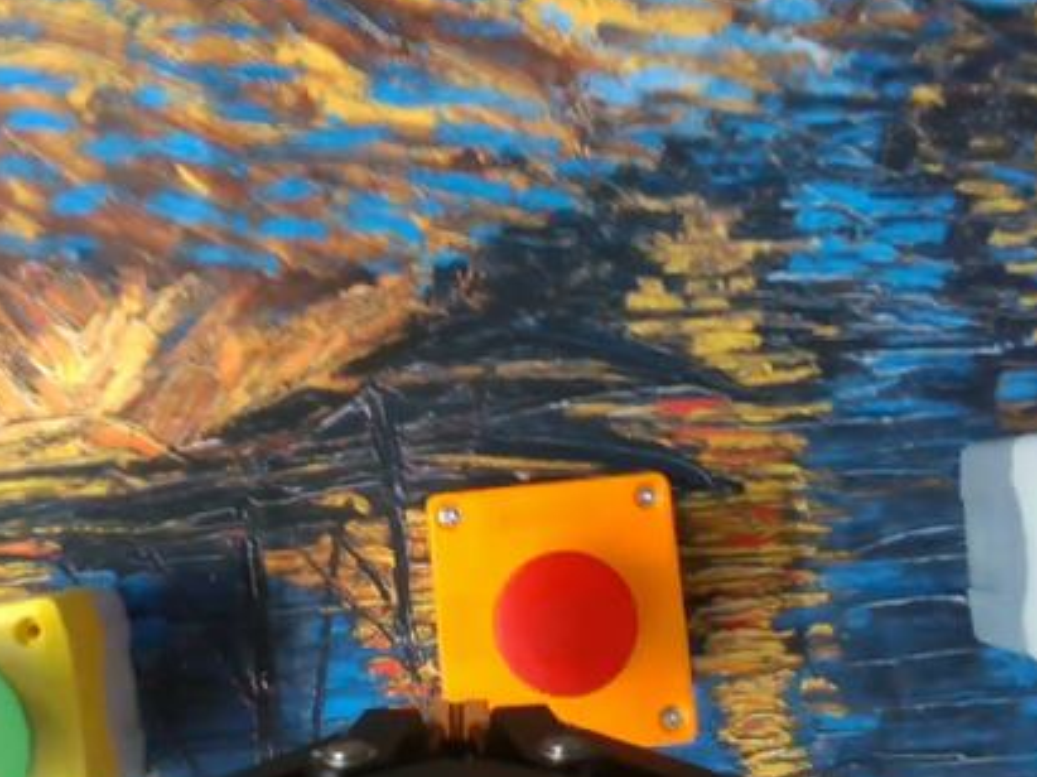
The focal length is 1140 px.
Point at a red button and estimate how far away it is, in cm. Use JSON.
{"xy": [566, 606], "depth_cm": 30.7}
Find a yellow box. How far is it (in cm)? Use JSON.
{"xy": [51, 639], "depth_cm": 32.5}
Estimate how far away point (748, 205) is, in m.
0.406
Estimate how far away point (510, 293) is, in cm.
40.2
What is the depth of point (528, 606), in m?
0.307
